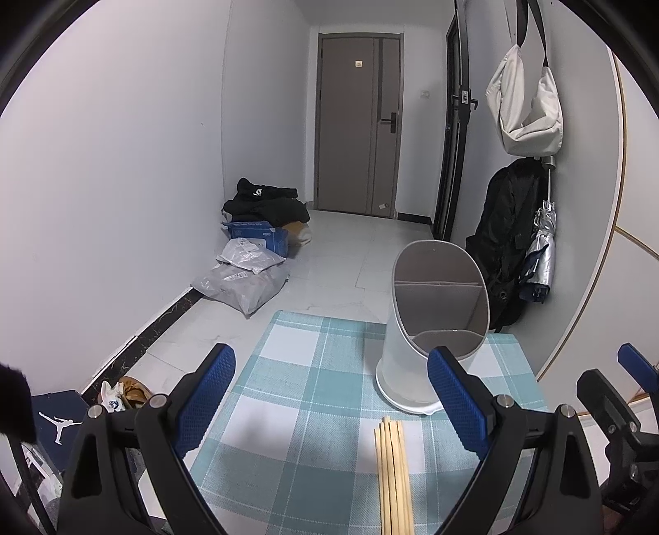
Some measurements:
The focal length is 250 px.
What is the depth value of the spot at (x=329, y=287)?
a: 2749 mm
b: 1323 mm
b

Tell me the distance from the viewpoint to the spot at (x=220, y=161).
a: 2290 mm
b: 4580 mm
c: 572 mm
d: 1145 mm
d

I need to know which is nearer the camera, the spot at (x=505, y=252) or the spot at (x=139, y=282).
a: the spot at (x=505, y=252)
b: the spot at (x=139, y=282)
a

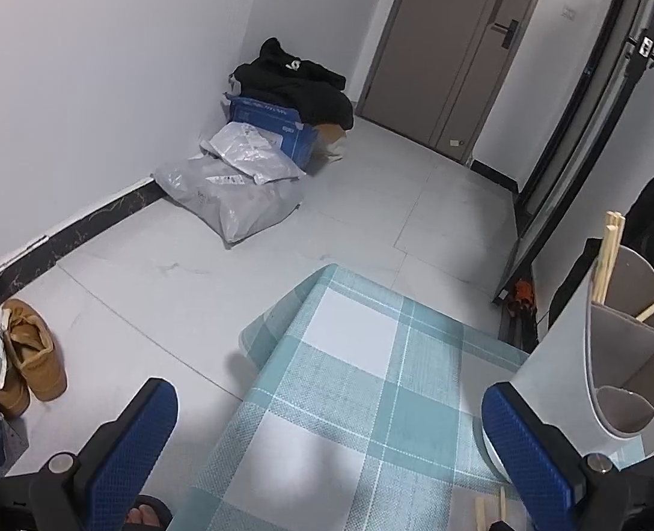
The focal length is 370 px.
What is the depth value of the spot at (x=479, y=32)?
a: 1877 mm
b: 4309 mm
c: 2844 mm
a

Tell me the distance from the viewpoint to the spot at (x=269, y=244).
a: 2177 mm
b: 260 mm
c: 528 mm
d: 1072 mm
d

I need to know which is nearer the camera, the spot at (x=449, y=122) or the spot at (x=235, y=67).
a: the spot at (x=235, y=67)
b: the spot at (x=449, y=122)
a

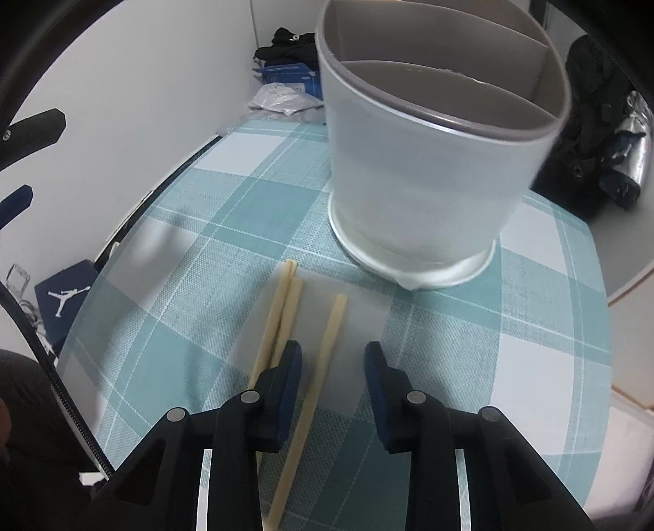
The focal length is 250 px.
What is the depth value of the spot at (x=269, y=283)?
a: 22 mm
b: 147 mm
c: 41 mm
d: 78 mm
b

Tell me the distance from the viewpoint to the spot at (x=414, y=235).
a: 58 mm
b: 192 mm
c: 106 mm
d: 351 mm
c

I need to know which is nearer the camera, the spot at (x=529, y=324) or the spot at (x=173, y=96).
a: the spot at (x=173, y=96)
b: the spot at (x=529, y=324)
b

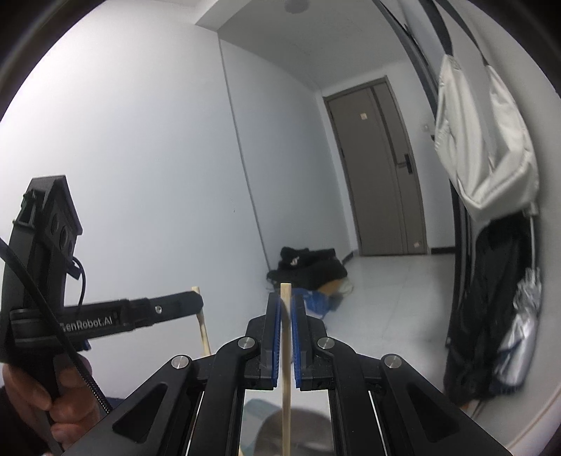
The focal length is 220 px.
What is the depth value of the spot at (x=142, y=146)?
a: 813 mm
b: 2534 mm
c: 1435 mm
a

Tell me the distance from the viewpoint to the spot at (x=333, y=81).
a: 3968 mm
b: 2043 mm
b

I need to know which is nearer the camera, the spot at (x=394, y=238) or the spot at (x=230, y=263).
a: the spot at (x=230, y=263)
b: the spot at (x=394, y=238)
a

